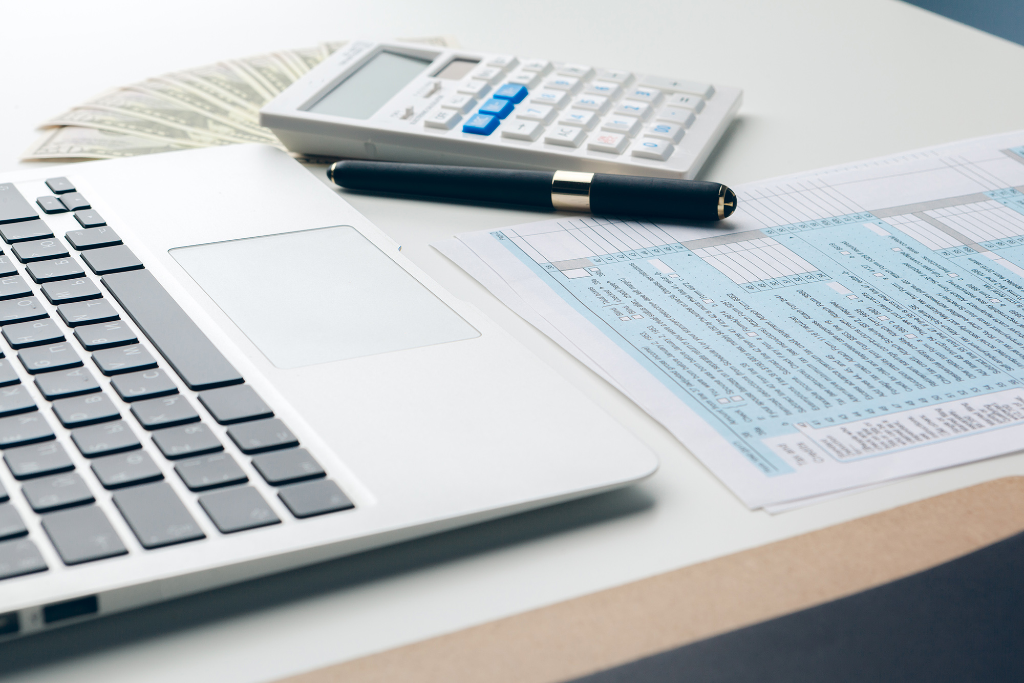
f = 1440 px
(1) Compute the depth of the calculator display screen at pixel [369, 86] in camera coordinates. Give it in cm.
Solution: 62.6 cm
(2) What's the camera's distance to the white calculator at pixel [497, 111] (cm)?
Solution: 59.2 cm
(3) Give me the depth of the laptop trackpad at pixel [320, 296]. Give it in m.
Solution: 0.477 m
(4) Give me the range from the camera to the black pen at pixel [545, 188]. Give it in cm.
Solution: 55.6 cm
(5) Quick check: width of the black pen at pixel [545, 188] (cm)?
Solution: 1.3 cm
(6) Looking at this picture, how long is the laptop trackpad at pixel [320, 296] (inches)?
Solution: 4.1 in
